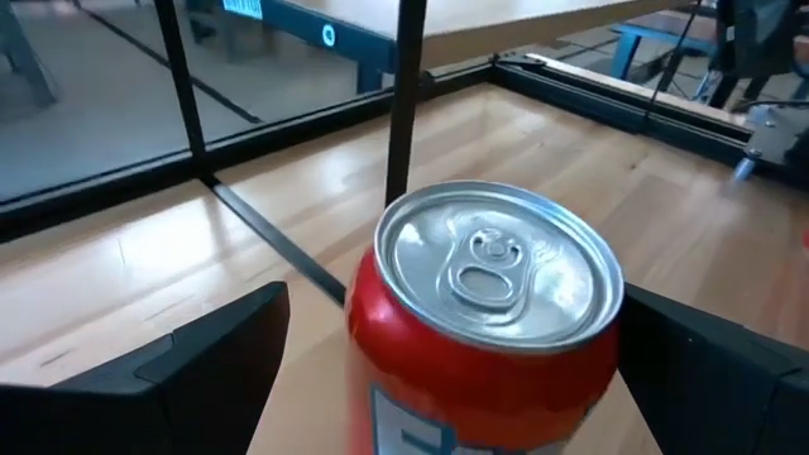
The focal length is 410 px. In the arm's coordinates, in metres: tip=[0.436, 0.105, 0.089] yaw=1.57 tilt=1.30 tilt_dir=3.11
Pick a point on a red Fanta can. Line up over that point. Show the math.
Red Fanta can: pixel (487, 317)
Where the gripper would land: (445, 302)
Gap right in the image ≈ 0.003 m
Gap up in the image ≈ -0.024 m
Image right, in the arm's axes = (cos(yaw), sin(yaw)) = (cos(1.57), sin(1.57)) = (0.001, 1.000)
Image up, in the arm's axes = (-sin(yaw), cos(yaw)) = (-1.000, 0.001)
Move = gap right × image right + gap up × image up = 0.003 × (0.001, 1.000) + (-0.024) × (-1.000, 0.001) = (0.024, 0.003) m
Target = tip + move = (0.436, 0.105) + (0.024, 0.003) = (0.460, 0.108) m
Distance to move = √(0.024² + 0.003²) = 0.024 m
Lined up to begin with (within 0.02 m)? 0.024 ≥ 0.02, so no
